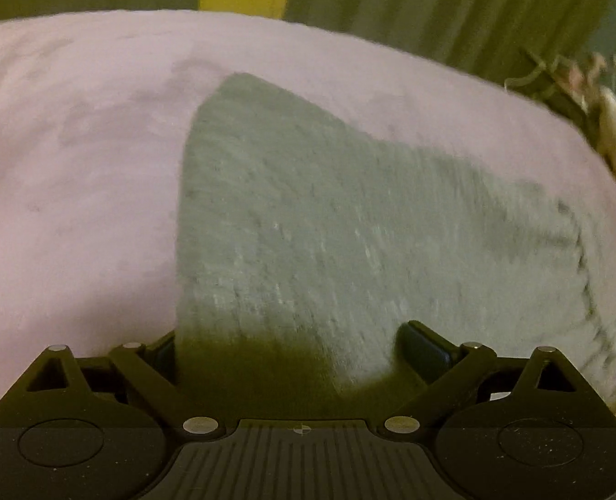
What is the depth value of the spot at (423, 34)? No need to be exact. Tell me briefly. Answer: The depth is 0.97m.
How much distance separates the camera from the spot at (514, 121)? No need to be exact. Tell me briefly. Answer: Approximately 0.45m.
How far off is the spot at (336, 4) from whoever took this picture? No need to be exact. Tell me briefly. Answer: Estimated at 0.87m.
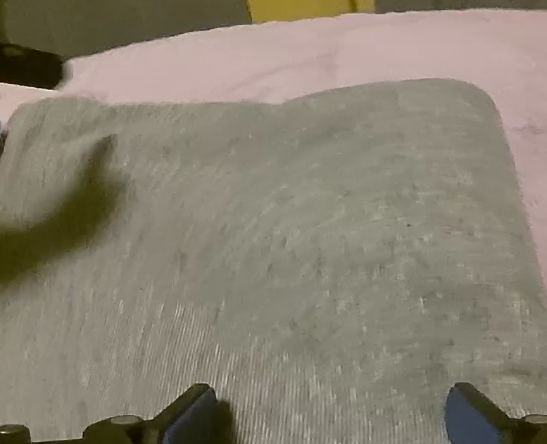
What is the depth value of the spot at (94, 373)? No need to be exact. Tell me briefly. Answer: The depth is 0.18m.
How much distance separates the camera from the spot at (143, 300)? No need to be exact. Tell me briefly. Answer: Approximately 0.20m.
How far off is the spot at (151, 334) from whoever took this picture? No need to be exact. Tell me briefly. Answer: Estimated at 0.19m.
